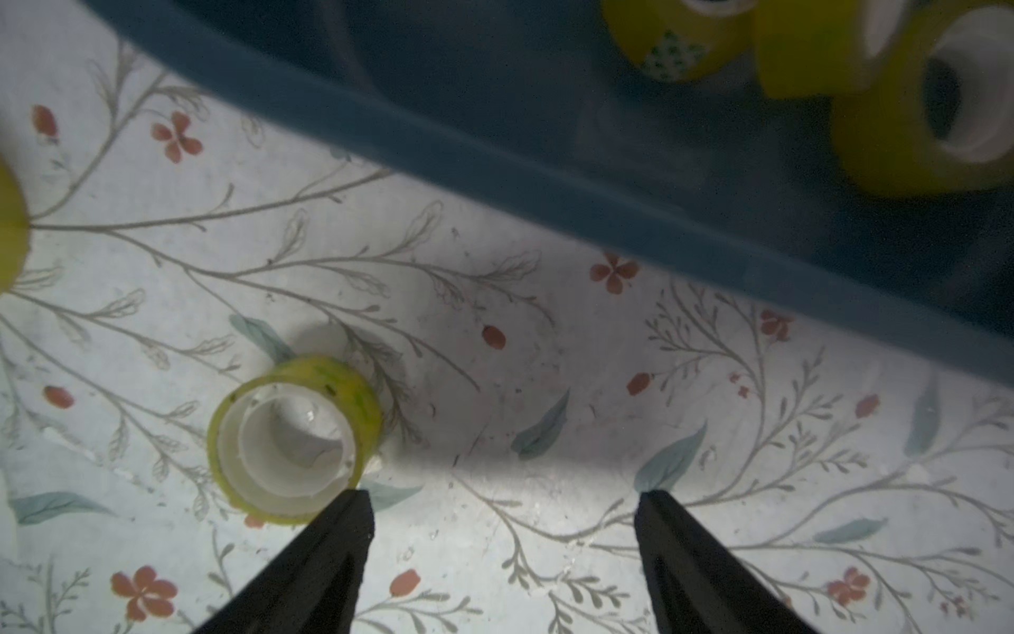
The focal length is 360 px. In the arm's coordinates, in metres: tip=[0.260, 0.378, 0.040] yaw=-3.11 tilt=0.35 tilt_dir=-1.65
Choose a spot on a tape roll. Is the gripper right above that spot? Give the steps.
Tape roll: at (293, 432)
Where the gripper would land: (501, 464)
Gap right in the picture ≈ -0.066 m
Gap up in the picture ≈ 0.012 m
Picture right, in the arm's axes = (cos(yaw), sin(yaw)) = (cos(-3.11), sin(-3.11)) = (-1.000, -0.032)
Picture up, in the arm's axes = (-sin(yaw), cos(yaw)) = (0.032, -1.000)
Move = gap right · picture right + gap up · picture up = -0.066 · (-1.000, -0.032) + 0.012 · (0.032, -1.000) = (0.066, -0.010) m
New position = tip + move = (0.260, 0.378) + (0.066, -0.010) = (0.326, 0.368) m
Distance to move = √(0.066² + (-0.010)²) = 0.067 m
Lined up (within 0.02 m)? 0.067 ≥ 0.02, so no
